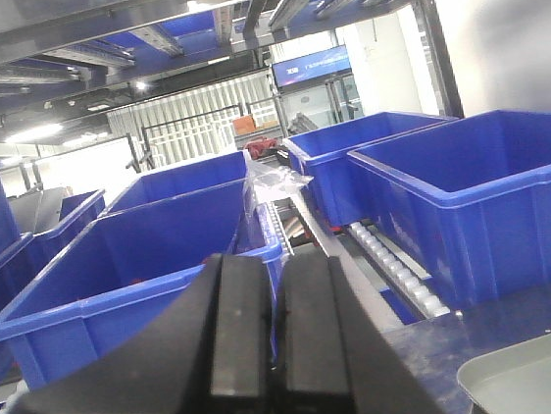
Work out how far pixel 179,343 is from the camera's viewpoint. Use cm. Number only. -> 8.2
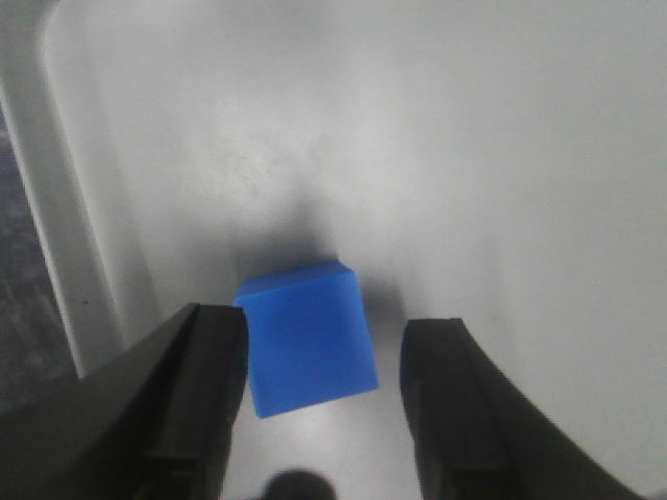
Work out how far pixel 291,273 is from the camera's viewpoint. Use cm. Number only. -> 17.2
